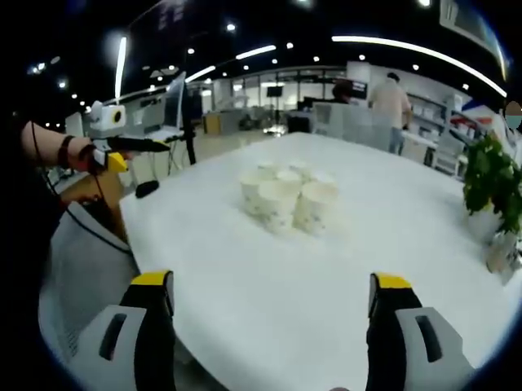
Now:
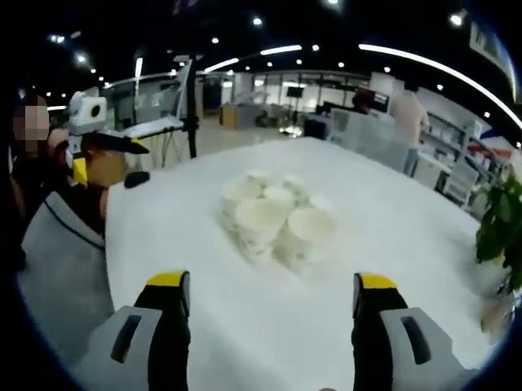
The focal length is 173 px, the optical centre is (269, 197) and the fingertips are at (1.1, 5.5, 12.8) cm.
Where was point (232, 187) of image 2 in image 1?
[247, 175]
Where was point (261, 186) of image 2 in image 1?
[272, 172]
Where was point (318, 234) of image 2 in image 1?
[328, 198]
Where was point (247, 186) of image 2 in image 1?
[260, 172]
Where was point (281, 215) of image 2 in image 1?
[295, 189]
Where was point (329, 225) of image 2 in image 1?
[334, 191]
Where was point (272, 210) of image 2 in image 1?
[287, 186]
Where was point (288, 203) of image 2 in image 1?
[298, 181]
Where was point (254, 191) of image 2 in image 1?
[267, 175]
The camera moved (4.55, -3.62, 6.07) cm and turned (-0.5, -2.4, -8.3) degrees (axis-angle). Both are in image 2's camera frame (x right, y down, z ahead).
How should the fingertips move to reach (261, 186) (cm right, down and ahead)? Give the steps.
Match in image 1: (272, 172)
Lens distortion: small
With the camera's turn undone = (272, 172) rotated by (0.5, 2.4, 8.3) degrees = (283, 172)
Shift in x = 283 - 261 = 22 px
Pixels from centre = 283 - 269 = 14 px
Depth = (focal length × move right - pixels from centre × move ahead) / shift = (173 × 4.55 - 14 × 6.07) / 22 = (787.15 - 84.98) / 22 = 702.17 / 22 = 31.9 cm
Right of the camera = (x - centre x) × depth / focal length = (261 - 269) × 31.9 / 173 = -1.5 cm
Down from the camera = (y - centre y) × depth / focal length = (186 - 197) × 31.9 / 173 = -2.0 cm
Offset = (right, down, depth) - fingertips = (-1.5, -2.0, 31.9) - (1.1, 5.5, 12.8) = (-2.6, -7.5, 19.1) cm
Would the fingertips close on that exact spot? no
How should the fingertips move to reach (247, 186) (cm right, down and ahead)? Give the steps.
Match in image 1: (260, 172)
Lens distortion: small
With the camera's turn undone = (260, 172) rotated by (0.5, 2.4, 8.3) degrees = (271, 170)
Shift in x = 271 - 247 = 24 px
Pixels from centre = 271 - 269 = 2 px
Depth = (focal length × move right - pixels from centre × move ahead) / shift = (173 × 4.55 - 2 × 6.07) / 24 = (787.15 - 12.14) / 24 = 775.01 / 24 = 32.3 cm
Right of the camera = (x - centre x) × depth / focal length = (247 - 269) × 32.3 / 173 = -4.1 cm
Down from the camera = (y - centre y) × depth / focal length = (186 - 197) × 32.3 / 173 = -2.1 cm
Offset = (right, down, depth) - fingertips = (-4.1, -2.1, 32.3) - (1.1, 5.5, 12.8) = (-5.2, -7.6, 19.5) cm
Would the fingertips close on that exact spot? no
